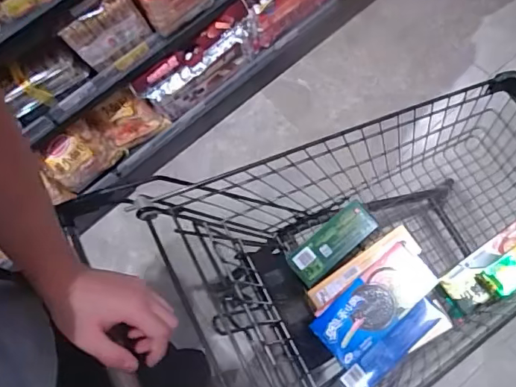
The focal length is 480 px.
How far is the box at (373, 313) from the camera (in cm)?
81.9
